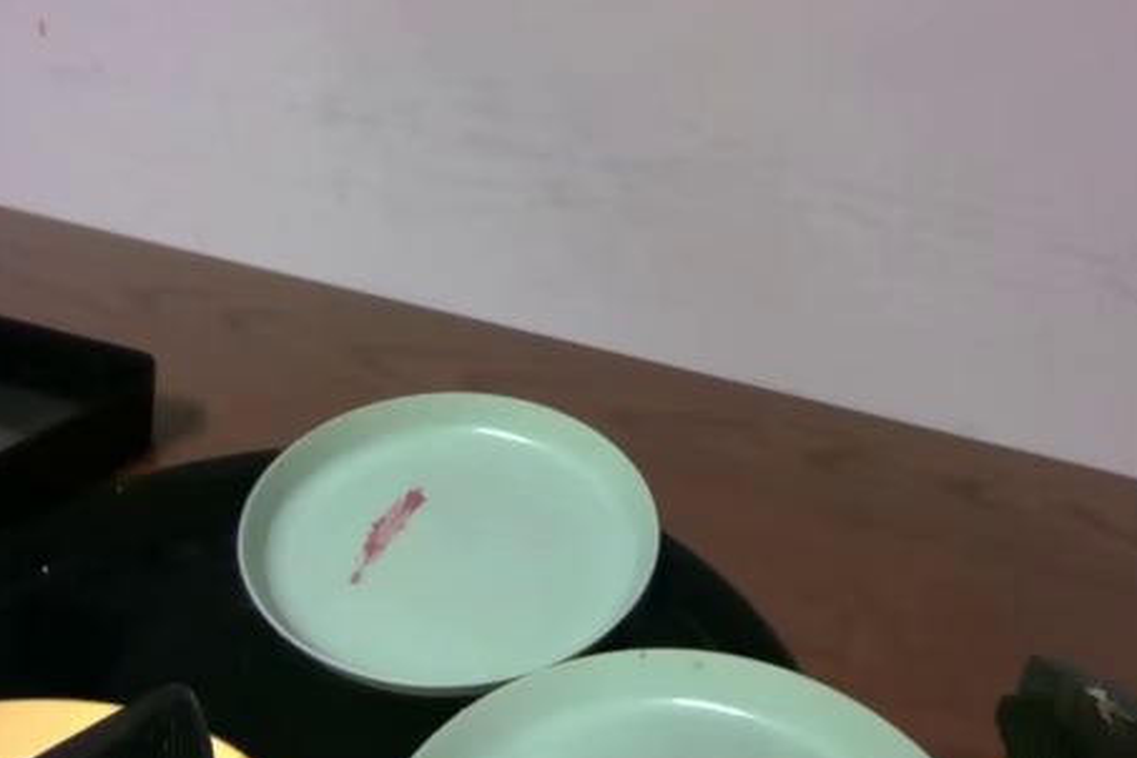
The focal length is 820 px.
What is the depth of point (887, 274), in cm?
54.6
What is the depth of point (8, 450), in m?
0.356
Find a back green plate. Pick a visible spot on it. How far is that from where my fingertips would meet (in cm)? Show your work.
Where the fingertips would meet: at (583, 740), depth ≈ 9.5 cm
Back green plate: at (450, 535), depth ≈ 38.2 cm
Ahead = object depth - fingertip depth = 38.2 - 9.5 = 28.7 cm
Right of the fingertips ≈ -6.3 cm
Down from the fingertips ≈ 1.0 cm
Distance = sqrt(ahead^2 + right^2 + down^2) = sqrt(28.7^2 + (-6.3)^2 + 1.0^2) = 29.4 cm
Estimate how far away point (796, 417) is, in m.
0.573
